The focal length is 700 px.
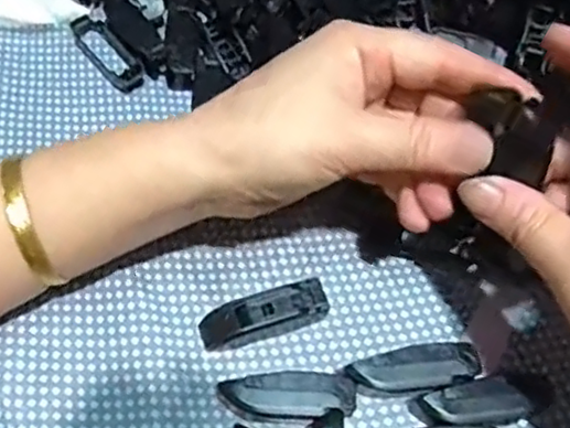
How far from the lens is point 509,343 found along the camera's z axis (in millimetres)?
316

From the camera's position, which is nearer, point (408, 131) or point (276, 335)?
point (408, 131)

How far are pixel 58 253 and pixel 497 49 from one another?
0.225 metres

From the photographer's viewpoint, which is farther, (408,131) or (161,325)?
(161,325)

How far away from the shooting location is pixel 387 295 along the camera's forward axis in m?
0.323

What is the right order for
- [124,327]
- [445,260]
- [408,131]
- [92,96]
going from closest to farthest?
[408,131], [124,327], [445,260], [92,96]

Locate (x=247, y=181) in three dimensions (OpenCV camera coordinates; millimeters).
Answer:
(-14, -12, 251)

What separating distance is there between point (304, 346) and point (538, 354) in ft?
0.337

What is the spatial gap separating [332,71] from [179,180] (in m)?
0.068

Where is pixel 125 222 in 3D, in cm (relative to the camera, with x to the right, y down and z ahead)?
(-6.1, 0.3, 26.3)

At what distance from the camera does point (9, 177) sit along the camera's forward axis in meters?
0.263

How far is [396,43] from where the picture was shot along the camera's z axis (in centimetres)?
25.9

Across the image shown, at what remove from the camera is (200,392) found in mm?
295

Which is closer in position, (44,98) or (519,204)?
(519,204)

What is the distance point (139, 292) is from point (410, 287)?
0.124 meters

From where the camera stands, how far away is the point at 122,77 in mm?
366

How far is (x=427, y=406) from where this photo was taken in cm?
29.1

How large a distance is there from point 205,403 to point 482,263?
142mm

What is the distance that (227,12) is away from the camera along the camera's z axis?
0.365m

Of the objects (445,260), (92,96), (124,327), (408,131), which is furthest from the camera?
(92,96)

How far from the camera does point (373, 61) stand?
25.9 cm

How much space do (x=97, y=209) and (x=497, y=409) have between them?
178mm

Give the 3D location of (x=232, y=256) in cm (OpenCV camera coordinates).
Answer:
(-2.5, 2.0, 32.8)
